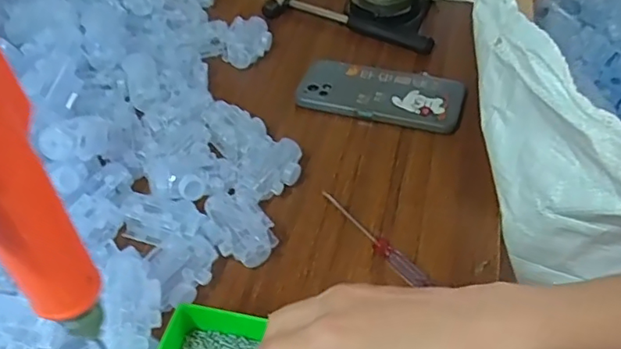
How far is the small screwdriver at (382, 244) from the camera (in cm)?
45.6
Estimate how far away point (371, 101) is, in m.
0.571
